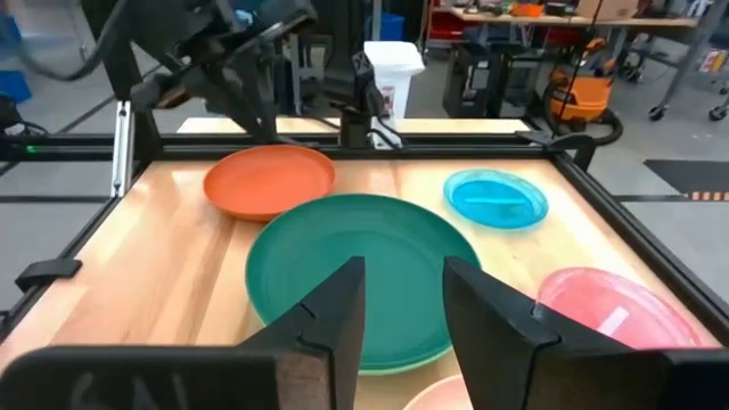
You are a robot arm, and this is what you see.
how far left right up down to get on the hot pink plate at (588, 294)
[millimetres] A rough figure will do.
right: 241 mm, down: 181 mm

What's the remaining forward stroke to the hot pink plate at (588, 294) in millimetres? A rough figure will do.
259 mm

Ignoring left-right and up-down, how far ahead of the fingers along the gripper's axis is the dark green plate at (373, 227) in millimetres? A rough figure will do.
340 mm

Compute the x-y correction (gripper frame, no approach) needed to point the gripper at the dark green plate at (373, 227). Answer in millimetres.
left: 2 mm, down: 133 mm

